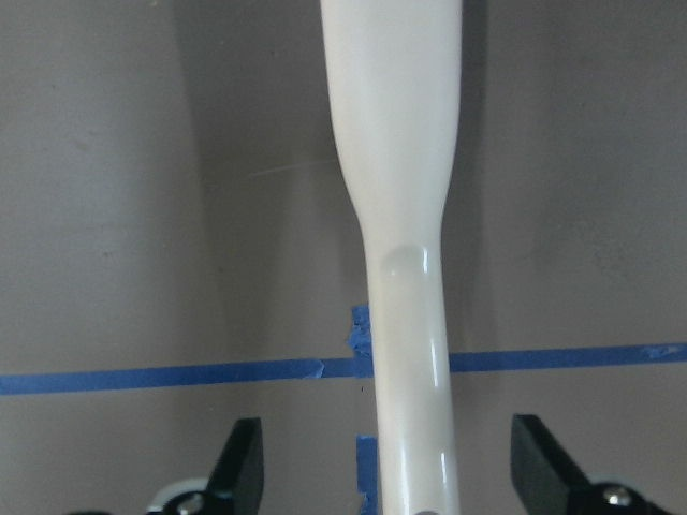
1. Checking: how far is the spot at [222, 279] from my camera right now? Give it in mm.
Somewhere near 213 mm.
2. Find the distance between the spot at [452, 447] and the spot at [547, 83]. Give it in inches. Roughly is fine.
Approximately 5 in.
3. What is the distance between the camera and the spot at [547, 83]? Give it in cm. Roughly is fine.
19 cm or so.
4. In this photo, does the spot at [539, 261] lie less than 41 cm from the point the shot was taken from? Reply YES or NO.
YES
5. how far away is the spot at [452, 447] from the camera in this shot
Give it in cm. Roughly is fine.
It's about 16 cm away.
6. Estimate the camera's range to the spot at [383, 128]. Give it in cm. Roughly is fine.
Roughly 14 cm.
